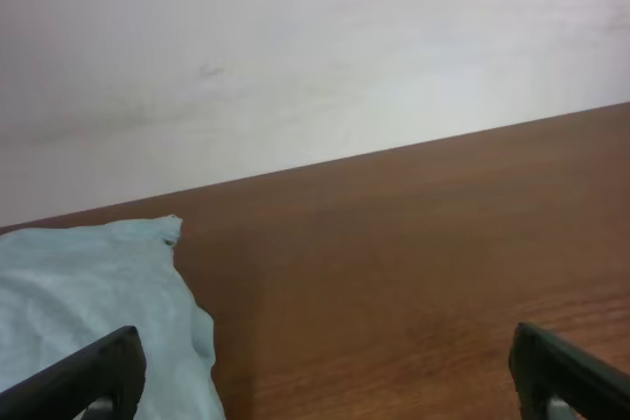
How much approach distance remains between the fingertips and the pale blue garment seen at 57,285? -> ~4.5 inches
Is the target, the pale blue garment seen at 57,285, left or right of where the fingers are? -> Left
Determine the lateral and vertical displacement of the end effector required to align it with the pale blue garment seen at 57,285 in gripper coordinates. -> 6.5 inches left; 2.8 inches down
